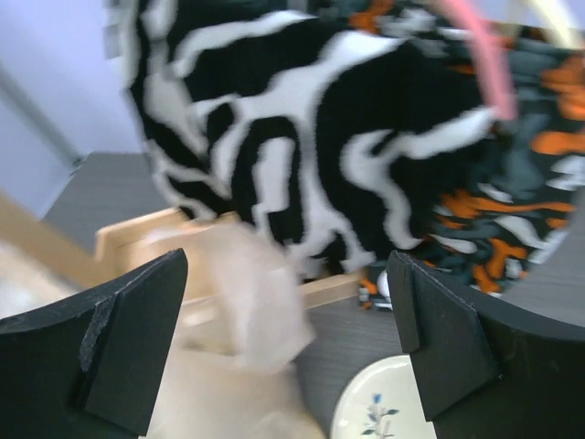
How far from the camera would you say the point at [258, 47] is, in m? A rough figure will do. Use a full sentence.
The point at [258, 47] is at a depth of 0.28 metres.
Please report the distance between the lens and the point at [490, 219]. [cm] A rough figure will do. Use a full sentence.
In this image, the depth of the point at [490, 219] is roughly 32 centimetres.
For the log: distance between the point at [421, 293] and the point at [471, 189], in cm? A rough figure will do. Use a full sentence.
As the crow flies, the point at [421, 293] to the point at [471, 189] is 20 centimetres.
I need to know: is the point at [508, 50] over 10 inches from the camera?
no
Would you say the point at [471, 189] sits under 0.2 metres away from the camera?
no
